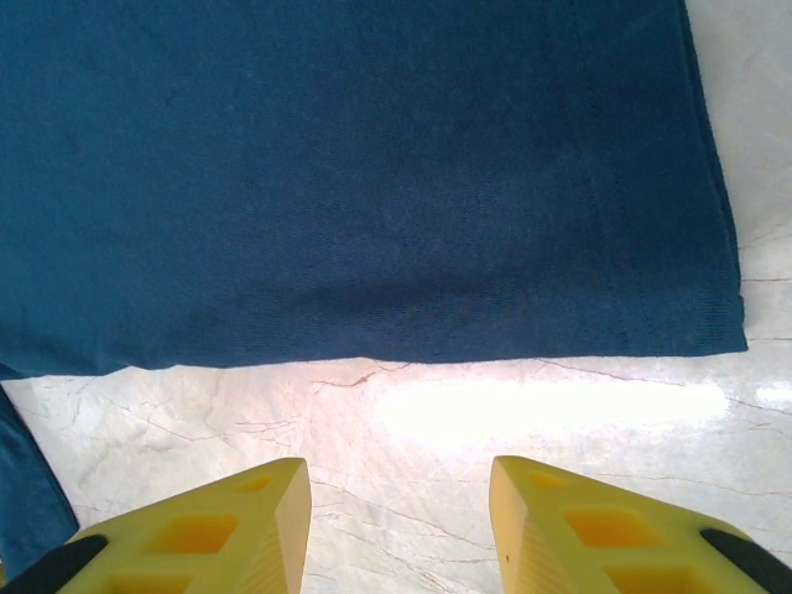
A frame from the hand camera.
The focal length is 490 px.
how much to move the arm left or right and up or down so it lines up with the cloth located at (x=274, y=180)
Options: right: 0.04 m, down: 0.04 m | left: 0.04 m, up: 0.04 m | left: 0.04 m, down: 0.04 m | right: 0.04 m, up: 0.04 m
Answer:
left: 0.04 m, up: 0.04 m
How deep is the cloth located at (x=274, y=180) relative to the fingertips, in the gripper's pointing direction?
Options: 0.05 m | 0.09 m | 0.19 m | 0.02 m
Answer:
0.09 m
